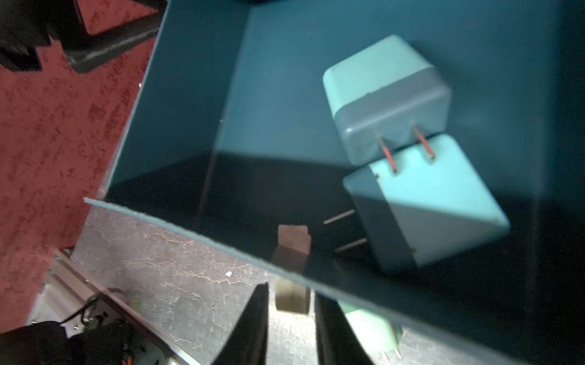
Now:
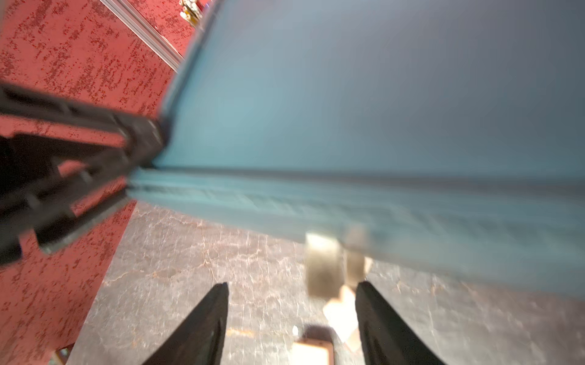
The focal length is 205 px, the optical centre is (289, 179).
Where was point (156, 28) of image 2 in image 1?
out of view
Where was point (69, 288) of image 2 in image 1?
[65, 195]
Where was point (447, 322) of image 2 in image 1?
hidden
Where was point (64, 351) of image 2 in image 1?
[67, 250]
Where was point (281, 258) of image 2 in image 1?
hidden
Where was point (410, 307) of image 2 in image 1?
hidden
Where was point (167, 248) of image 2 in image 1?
hidden
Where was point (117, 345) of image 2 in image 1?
[119, 239]
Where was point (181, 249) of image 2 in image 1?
hidden
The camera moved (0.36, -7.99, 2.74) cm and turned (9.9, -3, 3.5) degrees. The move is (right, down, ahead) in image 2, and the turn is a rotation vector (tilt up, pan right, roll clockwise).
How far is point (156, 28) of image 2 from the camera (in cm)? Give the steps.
Match in image 1: out of view, so can't triangulate
Depth by eye ~ 55.8 cm
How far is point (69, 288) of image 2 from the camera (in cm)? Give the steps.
Match in image 1: (65, 195)
Lens distortion: small, but non-square pixels can throw off triangulation
Depth by eye ~ 45.7 cm
